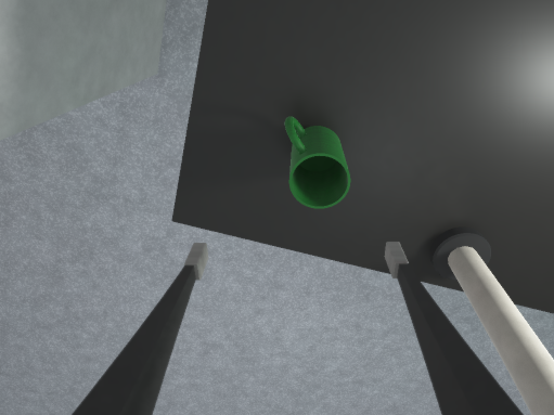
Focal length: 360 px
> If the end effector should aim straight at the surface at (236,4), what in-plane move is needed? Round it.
7 centimetres left; 11 centimetres up.
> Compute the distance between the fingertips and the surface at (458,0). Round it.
40 centimetres.
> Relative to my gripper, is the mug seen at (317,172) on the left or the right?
Right.
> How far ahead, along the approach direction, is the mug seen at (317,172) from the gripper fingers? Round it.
33 centimetres.
